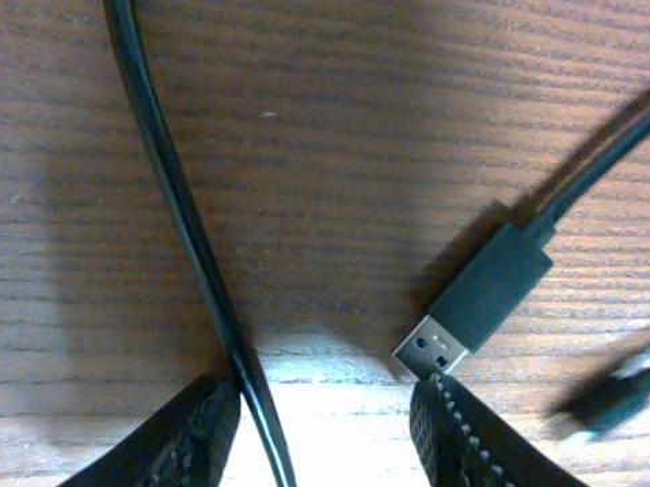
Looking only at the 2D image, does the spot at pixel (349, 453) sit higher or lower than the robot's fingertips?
The spot at pixel (349, 453) is lower in the 2D image.

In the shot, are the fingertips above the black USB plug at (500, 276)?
No.

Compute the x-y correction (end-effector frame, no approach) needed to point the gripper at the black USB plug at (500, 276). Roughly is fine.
To face the black USB plug at (500, 276) head-on, the hand should translate 4 centimeters right and 2 centimeters up.

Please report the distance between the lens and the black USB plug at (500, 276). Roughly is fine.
In this image, the depth of the black USB plug at (500, 276) is roughly 10 centimeters.

